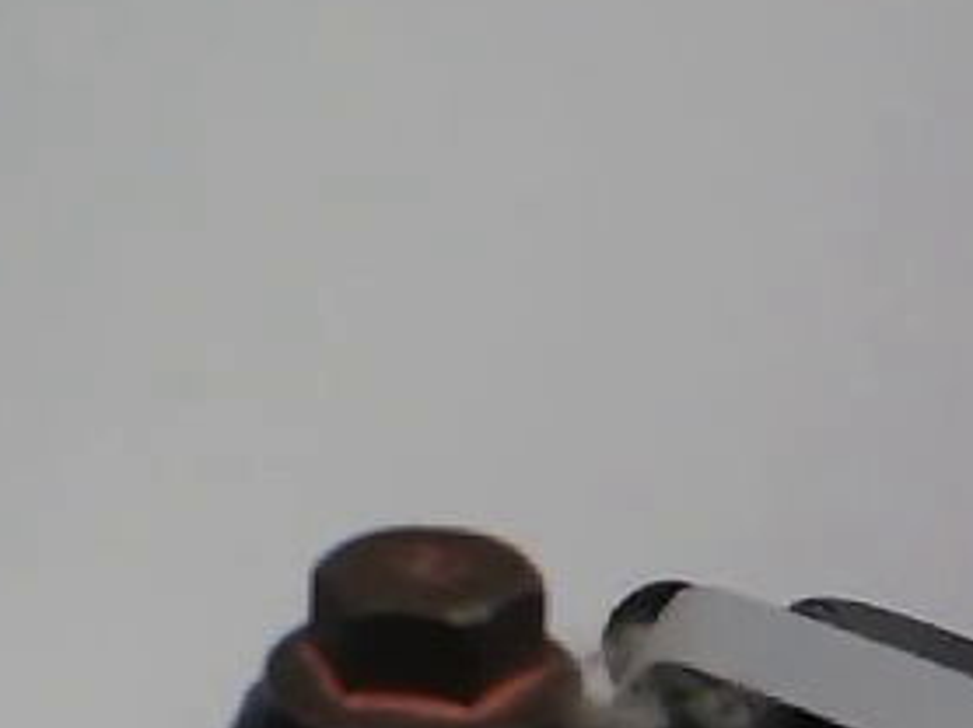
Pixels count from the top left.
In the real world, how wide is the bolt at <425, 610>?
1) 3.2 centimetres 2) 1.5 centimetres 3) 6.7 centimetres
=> 2
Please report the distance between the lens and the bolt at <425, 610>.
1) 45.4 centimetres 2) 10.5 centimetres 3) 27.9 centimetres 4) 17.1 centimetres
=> 2
